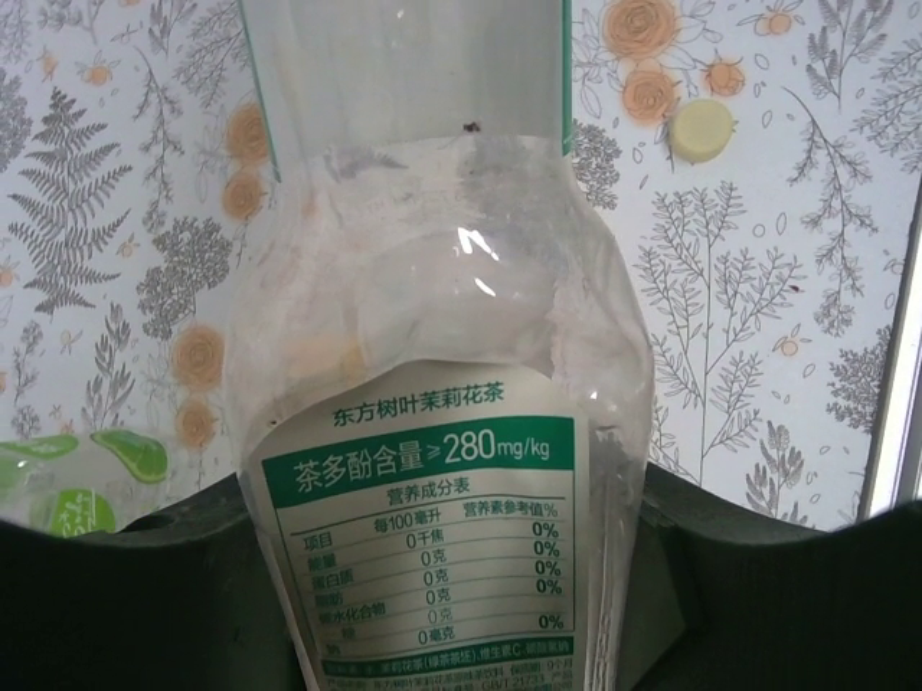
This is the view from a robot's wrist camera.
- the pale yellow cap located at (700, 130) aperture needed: 3.2 centimeters
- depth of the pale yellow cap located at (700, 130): 29.6 centimeters
